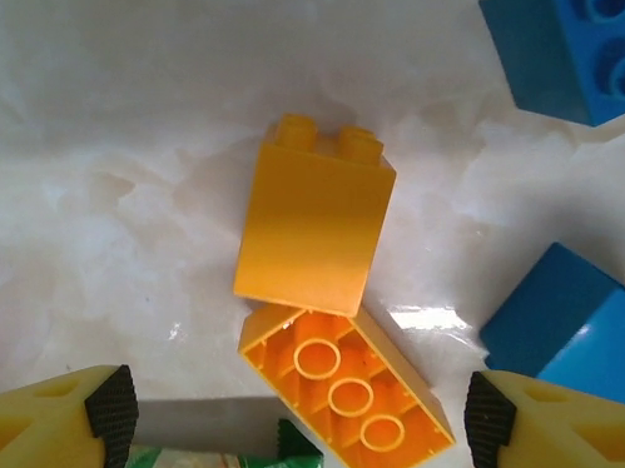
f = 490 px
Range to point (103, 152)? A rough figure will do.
Looks like 14 cm.
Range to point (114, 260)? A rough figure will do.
Looks like 15 cm.
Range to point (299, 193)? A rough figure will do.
Looks like 11 cm.
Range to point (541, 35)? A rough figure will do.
Looks like 10 cm.
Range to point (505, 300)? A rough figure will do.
Looks like 16 cm.
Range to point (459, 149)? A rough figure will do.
Looks like 14 cm.
